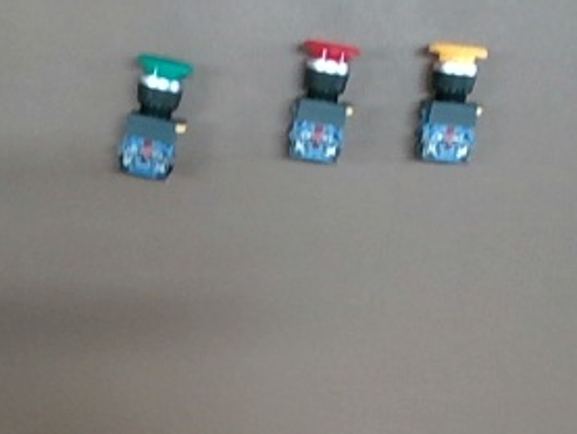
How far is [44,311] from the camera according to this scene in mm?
576

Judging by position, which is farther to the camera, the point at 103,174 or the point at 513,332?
the point at 513,332

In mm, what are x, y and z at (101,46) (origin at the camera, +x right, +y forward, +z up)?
(-126, 549, 114)

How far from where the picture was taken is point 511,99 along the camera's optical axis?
57.1 centimetres

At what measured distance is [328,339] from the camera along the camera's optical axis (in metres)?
0.592

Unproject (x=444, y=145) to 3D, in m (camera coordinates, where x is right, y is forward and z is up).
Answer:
(0.105, 0.547, 0.048)

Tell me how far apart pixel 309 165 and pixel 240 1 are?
0.394ft

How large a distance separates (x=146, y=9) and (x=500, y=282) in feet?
1.037

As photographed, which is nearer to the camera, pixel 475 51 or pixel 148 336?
pixel 475 51

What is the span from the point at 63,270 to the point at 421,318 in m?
0.262

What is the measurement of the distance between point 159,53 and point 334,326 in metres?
0.229

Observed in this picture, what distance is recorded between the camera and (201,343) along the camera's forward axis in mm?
587

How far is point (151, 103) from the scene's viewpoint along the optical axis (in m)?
0.534

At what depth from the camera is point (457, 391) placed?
1.985 feet

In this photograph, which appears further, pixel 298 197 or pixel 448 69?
pixel 298 197

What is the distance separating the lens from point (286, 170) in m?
0.570

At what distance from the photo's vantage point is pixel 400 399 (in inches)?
23.77

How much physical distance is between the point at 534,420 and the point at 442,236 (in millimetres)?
165

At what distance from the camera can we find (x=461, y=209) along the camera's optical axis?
58.2 cm

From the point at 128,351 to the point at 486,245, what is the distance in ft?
0.894

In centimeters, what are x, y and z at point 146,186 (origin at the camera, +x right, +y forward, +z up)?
(-9.9, 56.6, 2.1)
